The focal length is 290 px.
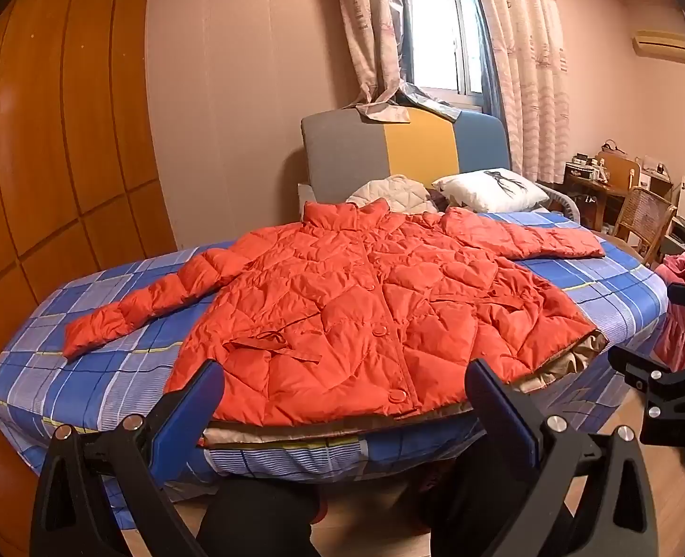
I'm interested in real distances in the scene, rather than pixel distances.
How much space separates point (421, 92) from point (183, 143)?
1.407m

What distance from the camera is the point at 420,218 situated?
665 millimetres

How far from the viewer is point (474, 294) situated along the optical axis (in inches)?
15.60

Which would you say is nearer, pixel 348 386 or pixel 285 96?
pixel 348 386

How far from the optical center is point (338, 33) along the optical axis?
3.946 feet

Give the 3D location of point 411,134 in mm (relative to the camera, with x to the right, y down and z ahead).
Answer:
(341, -712, 1289)

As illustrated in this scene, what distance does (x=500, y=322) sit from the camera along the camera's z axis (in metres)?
0.309

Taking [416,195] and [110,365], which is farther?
[416,195]

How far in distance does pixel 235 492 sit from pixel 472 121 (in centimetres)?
176.1

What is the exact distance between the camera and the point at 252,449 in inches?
10.40

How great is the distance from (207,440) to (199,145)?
1670mm

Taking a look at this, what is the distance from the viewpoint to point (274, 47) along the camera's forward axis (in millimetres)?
1212

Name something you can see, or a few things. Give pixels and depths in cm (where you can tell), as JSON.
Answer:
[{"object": "curtained window", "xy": [443, 36]}, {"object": "bed", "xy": [107, 381], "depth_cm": 31.2}, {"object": "cluttered desk", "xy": [598, 186]}]

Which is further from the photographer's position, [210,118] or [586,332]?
[210,118]

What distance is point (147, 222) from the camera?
1329mm

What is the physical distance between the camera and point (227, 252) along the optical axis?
1.843 ft

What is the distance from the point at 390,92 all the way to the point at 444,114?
31.4 centimetres

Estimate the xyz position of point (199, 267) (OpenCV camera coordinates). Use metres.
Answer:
(-0.280, -0.022, 0.523)
